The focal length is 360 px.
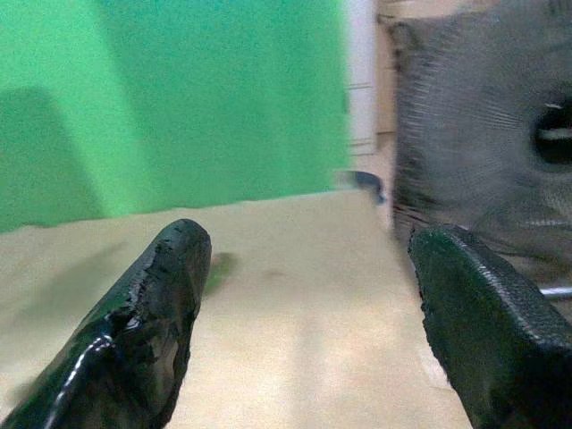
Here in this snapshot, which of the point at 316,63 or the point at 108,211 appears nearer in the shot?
the point at 316,63

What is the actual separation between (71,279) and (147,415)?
1.252 feet

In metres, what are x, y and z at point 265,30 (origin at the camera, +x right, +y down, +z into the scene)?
(-0.021, -0.192, 0.381)

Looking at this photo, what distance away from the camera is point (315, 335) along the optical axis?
10.70 inches

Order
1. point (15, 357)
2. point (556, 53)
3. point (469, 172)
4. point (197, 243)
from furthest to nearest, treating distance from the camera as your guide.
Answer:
point (469, 172), point (556, 53), point (15, 357), point (197, 243)

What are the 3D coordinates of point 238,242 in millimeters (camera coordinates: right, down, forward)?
(-53, 34, 402)

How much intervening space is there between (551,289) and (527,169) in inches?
8.30

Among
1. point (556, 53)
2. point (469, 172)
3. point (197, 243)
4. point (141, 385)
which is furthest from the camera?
point (469, 172)

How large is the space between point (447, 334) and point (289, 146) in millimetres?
377

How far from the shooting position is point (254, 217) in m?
0.45

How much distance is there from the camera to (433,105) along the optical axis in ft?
1.74

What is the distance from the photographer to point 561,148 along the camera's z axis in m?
0.51

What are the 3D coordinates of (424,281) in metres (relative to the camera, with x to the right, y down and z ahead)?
(0.035, 0.018, 0.092)

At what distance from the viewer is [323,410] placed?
219 millimetres

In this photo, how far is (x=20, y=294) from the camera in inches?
14.76

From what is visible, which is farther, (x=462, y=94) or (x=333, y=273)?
(x=462, y=94)

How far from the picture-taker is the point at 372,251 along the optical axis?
348 mm

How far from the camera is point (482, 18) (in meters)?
0.48

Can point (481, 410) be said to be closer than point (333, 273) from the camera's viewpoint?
Yes

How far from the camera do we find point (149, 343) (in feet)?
0.21

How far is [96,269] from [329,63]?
0.34 m

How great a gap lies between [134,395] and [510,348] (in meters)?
0.06

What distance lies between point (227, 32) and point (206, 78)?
54 mm
